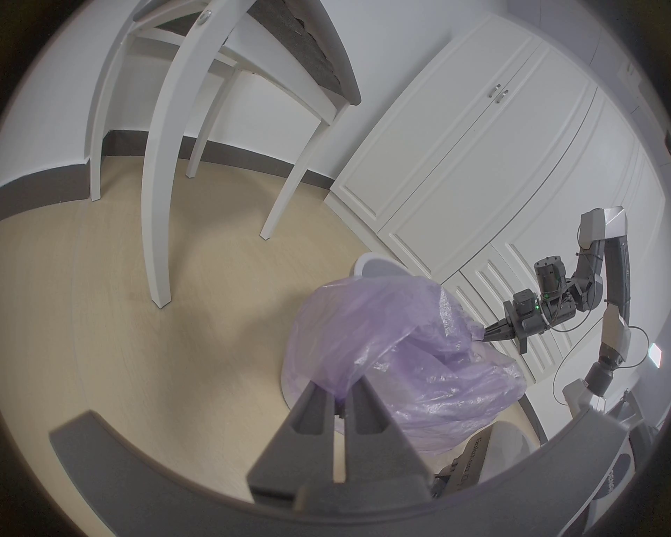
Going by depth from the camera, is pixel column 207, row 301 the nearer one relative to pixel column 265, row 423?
no
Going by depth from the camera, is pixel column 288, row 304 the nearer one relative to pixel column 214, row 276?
no
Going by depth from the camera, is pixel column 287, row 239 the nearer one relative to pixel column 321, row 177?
yes
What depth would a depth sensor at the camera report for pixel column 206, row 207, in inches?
Depth: 17.5 inches.
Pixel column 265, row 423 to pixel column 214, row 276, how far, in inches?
About 11.5 inches, straight-line.
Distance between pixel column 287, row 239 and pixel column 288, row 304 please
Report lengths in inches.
About 9.9 inches.
